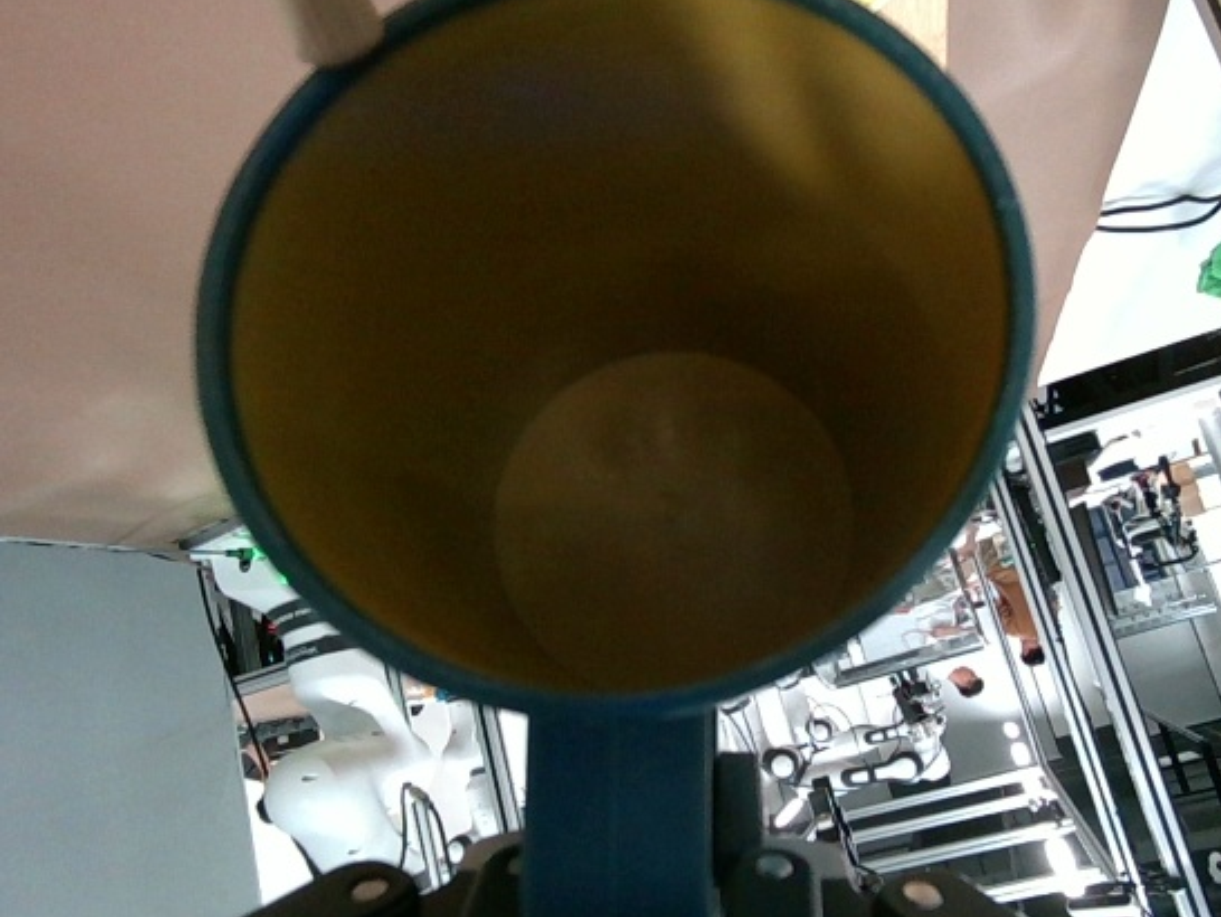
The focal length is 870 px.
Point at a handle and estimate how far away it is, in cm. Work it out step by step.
Pixel: (618, 871)
Endpoints: (526, 845), (711, 842)
Size in the image = √((711 − 526)² + (845 − 842)²) = 185 px
True size ≈ 2.1 cm
Depth = focal length × true size ÷ size in the image = 870 × 2.1 ÷ 185 = 9.9 cm
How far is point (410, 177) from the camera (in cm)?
10.8
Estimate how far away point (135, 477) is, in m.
0.86
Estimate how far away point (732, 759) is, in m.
0.15
